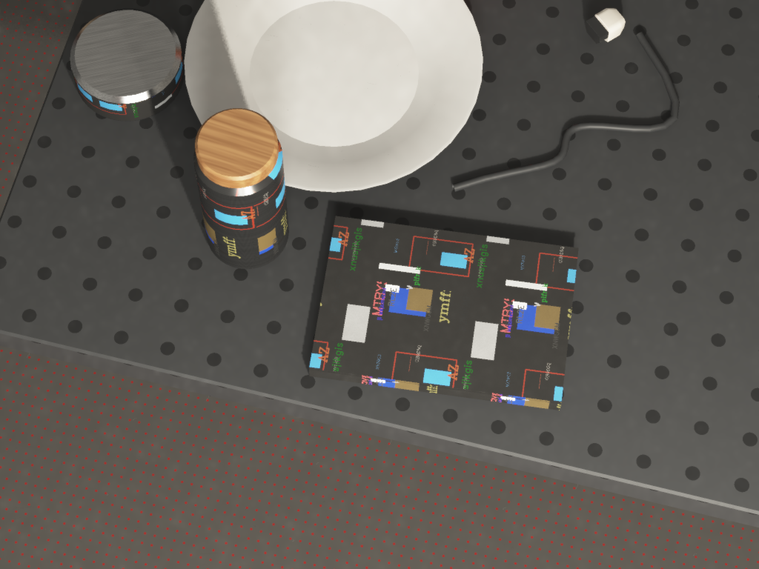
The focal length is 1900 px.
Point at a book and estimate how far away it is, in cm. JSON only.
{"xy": [445, 313], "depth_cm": 138.2}
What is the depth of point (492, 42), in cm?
149.4
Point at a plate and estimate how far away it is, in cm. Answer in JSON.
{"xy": [340, 81], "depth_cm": 147.4}
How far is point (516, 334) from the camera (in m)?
1.375
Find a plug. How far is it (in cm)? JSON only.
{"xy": [605, 25], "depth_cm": 148.0}
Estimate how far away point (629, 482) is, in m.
1.344
